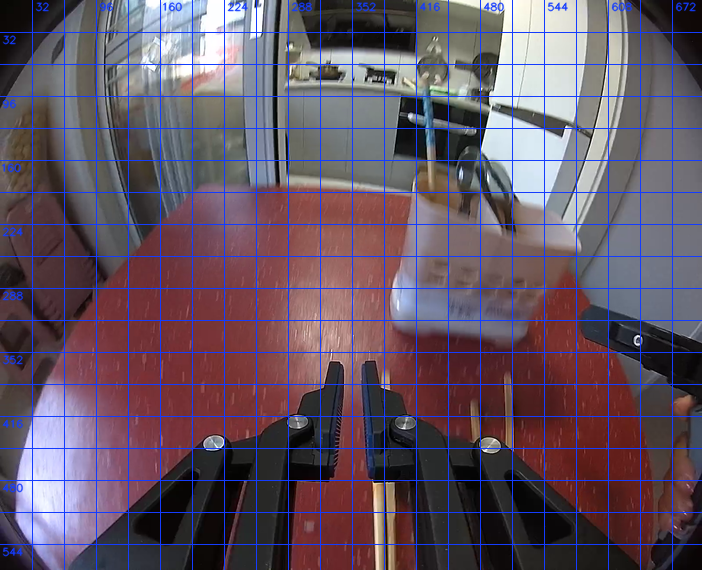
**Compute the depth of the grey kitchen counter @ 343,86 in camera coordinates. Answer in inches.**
55.3 inches

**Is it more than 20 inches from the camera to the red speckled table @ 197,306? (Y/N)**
N

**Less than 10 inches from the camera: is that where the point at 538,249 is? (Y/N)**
Y

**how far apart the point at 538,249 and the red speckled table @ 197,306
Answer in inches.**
13.2 inches

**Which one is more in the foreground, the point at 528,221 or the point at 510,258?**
The point at 510,258

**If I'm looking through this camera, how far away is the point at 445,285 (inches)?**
8.6 inches

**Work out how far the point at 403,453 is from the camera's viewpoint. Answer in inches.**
2.7 inches

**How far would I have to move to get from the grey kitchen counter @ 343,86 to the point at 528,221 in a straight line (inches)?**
71.6 inches

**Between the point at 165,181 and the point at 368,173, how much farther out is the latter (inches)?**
49.2 inches

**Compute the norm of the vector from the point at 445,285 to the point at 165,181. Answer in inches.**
31.8 inches

